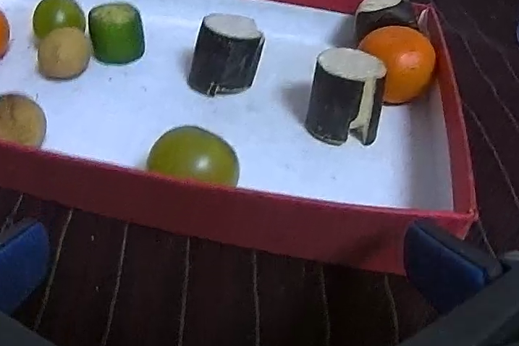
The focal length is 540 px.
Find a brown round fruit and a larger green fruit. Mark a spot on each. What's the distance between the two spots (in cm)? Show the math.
Brown round fruit: at (13, 117), depth ≈ 21.4 cm
Larger green fruit: at (194, 153), depth ≈ 18.7 cm
Gap in the image plane ≈ 7.9 cm
Depth gap = 21.4 − 18.7 = 2.7 cm
Straight-line distance = √(gap in the image plane² + depth gap²) = √(7.9² + 2.7²) = 8.3 cm
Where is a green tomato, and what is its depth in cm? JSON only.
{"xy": [57, 9], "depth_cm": 29.9}
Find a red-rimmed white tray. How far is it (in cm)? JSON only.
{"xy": [307, 199], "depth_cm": 16.5}
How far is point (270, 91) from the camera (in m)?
0.277
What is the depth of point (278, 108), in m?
0.265
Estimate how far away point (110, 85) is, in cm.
28.0
